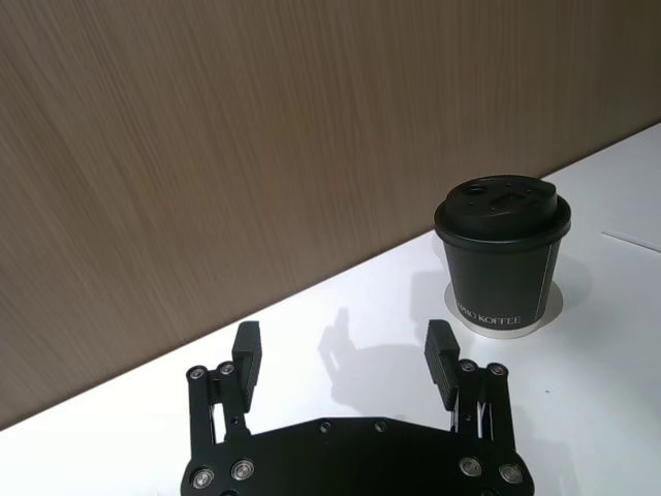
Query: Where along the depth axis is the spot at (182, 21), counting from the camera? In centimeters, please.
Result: 28.7 cm.
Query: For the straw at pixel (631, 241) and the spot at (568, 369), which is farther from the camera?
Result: The straw at pixel (631, 241).
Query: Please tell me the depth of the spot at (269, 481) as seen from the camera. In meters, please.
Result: 0.107 m.
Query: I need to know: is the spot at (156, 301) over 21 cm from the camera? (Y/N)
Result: Y.
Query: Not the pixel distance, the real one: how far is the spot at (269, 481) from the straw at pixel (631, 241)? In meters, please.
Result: 0.406 m.
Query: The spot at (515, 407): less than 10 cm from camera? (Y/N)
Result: N.
